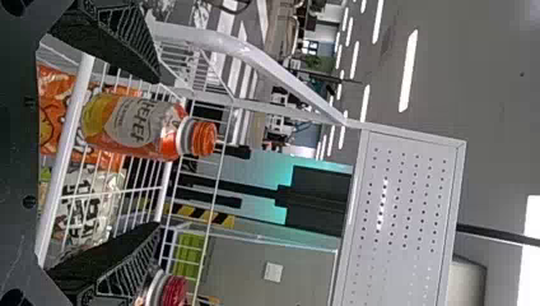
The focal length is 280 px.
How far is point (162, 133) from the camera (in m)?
0.268
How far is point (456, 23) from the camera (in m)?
3.127
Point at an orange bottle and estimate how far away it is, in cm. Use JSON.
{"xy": [138, 126], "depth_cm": 26.7}
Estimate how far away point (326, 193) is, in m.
1.447
